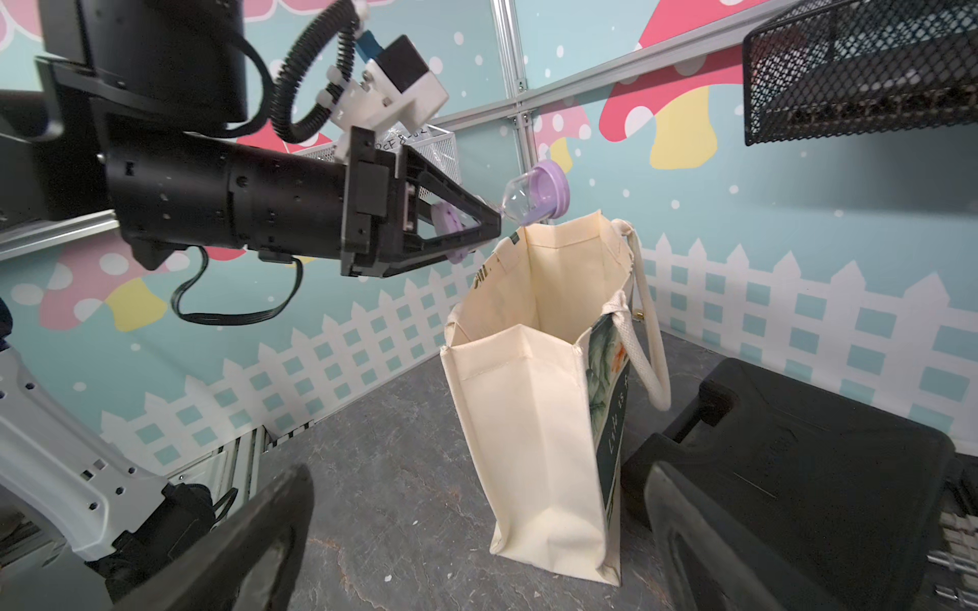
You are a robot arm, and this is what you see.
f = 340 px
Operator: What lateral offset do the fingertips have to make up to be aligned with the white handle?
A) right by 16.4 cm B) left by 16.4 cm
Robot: A) right by 16.4 cm
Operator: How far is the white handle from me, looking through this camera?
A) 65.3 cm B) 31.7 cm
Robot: B) 31.7 cm
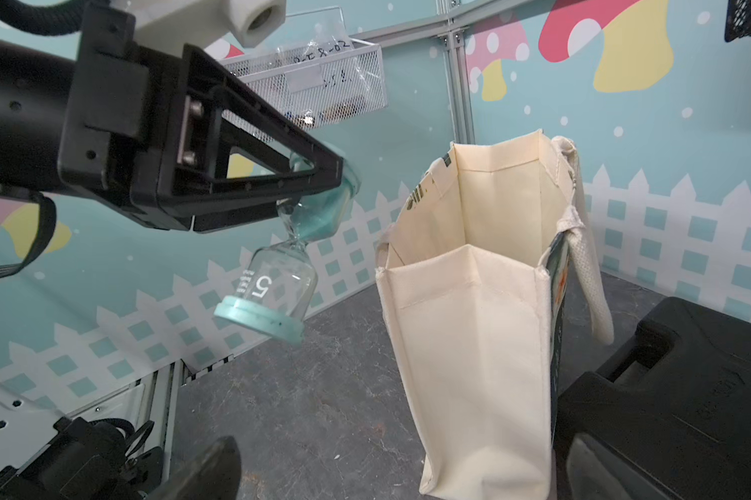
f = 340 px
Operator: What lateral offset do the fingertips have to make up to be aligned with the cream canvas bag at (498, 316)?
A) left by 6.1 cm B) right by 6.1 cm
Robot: B) right by 6.1 cm
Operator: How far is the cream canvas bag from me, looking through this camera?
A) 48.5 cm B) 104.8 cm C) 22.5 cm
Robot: C) 22.5 cm
